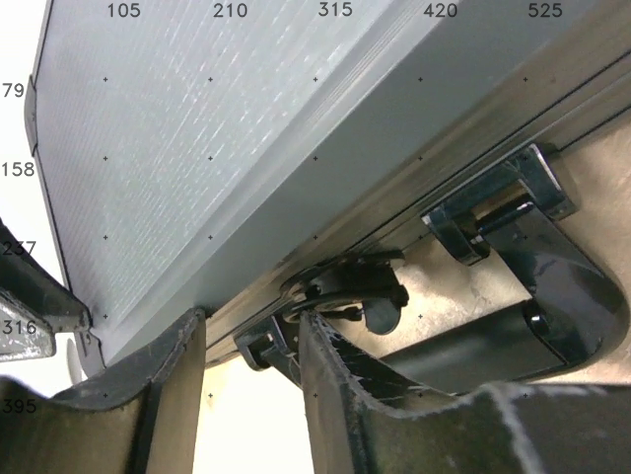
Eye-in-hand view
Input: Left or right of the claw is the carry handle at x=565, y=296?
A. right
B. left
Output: A. right
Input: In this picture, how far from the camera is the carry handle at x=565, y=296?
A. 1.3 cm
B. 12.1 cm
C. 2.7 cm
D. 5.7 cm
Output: B. 12.1 cm
